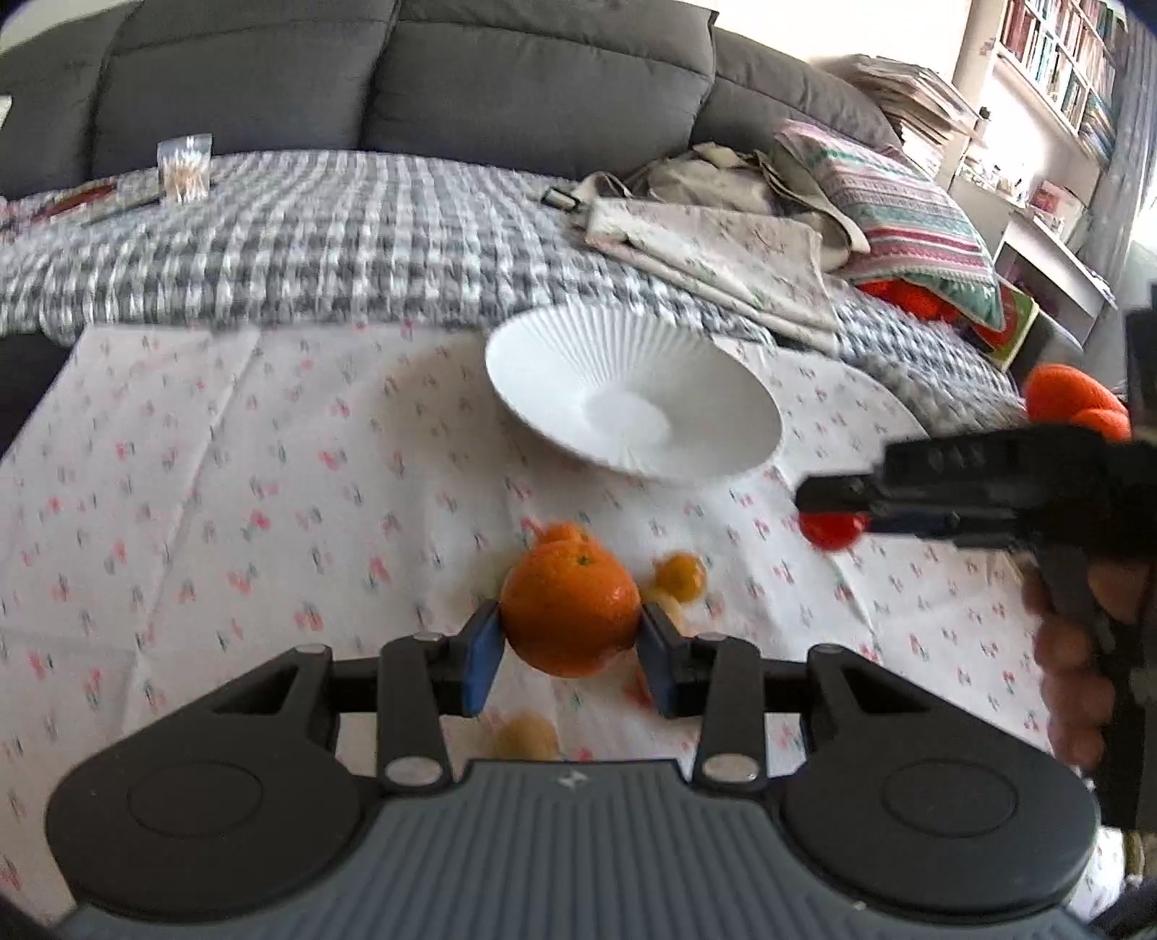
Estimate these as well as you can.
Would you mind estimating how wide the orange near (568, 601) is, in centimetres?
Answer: It's about 3.5 cm across.
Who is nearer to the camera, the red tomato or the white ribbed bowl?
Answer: Closer: the red tomato
